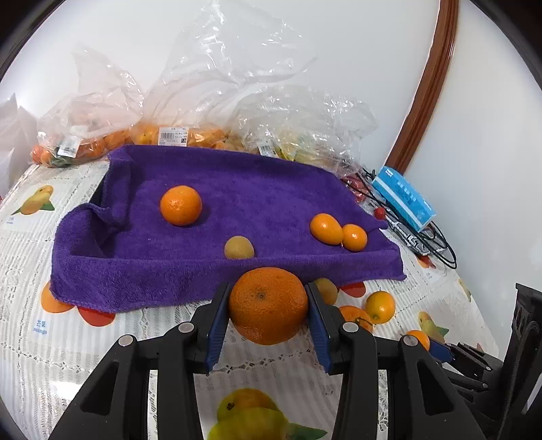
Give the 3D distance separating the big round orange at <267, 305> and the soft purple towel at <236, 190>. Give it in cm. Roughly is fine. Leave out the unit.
20
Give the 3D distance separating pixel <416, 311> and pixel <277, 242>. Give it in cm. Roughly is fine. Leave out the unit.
21
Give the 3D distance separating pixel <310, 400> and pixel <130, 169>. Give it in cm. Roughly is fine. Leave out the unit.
29
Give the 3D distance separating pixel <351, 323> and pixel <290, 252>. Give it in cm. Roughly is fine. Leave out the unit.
14
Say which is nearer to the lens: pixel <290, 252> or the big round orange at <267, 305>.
big round orange at <267, 305>
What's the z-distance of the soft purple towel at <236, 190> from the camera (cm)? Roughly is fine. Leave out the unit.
27
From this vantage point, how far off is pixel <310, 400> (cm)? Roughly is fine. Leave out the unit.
11
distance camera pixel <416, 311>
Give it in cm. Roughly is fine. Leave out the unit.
21
